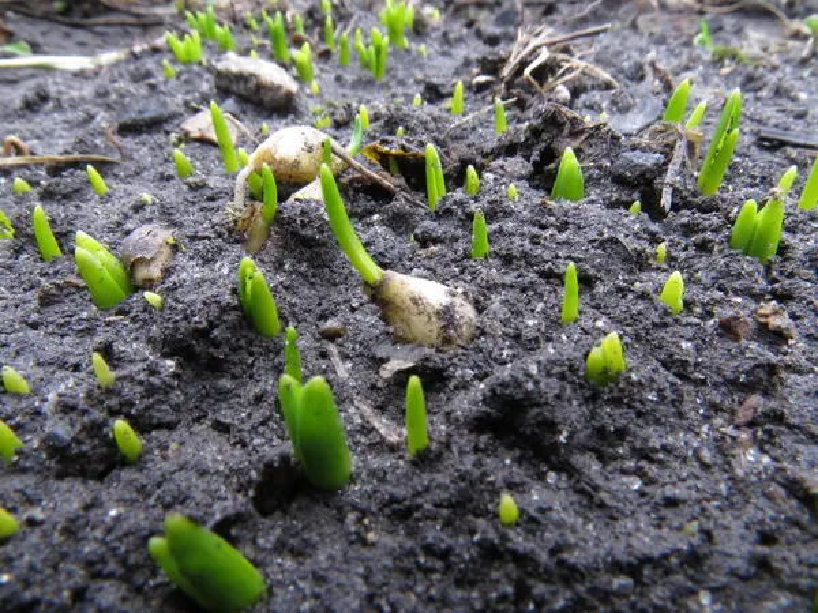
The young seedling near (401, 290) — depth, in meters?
Its depth is about 0.160 meters.

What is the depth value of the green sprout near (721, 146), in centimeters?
The camera is 18.1 centimeters from the green sprout near (721, 146).

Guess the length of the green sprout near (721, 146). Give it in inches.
About 1.1 inches.

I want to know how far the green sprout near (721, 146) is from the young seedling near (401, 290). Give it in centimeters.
The distance is about 9.2 centimeters.

